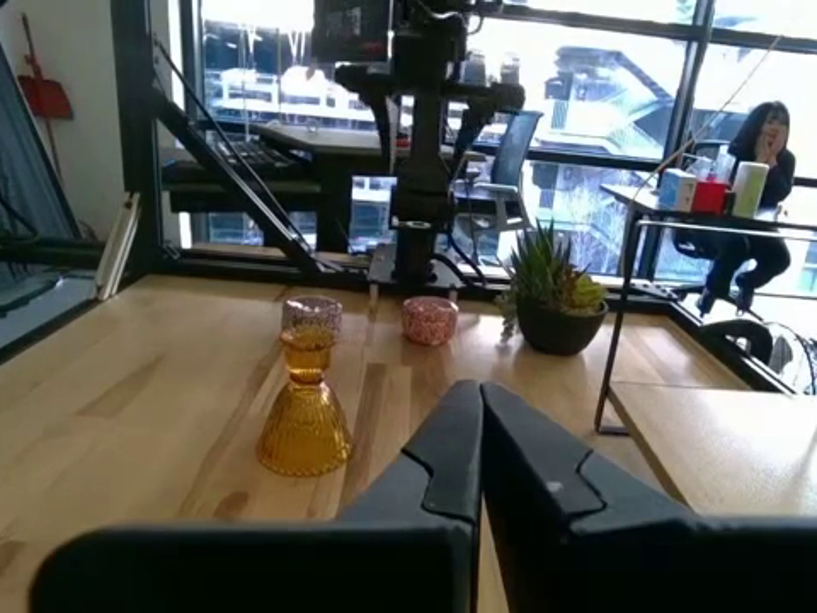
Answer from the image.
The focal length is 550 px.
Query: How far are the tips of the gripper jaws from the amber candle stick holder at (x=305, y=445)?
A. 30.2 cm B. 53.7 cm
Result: A
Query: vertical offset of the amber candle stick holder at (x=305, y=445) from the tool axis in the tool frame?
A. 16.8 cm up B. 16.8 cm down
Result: B
